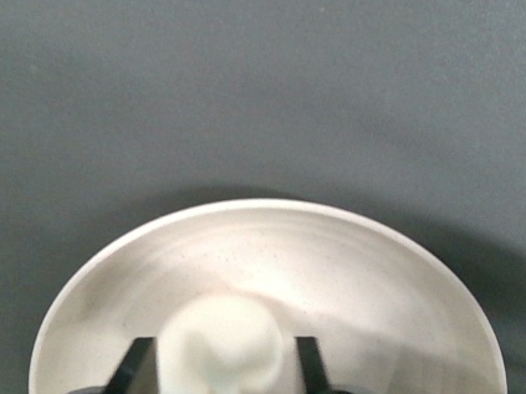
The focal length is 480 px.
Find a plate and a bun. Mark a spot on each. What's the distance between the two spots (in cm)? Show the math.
Plate: at (352, 271), depth ≈ 20.1 cm
Bun: at (218, 371), depth ≈ 21.4 cm
Offset across the image ≈ 7.3 cm
Depth offset = 21.4 − 20.1 = 1.3 cm
Distance = √(offset across the image² + depth offset²) = √(7.3² + 1.3²) = 7.4 cm
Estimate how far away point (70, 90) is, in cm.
18.8
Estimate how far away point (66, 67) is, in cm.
18.5
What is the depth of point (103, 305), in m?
0.200
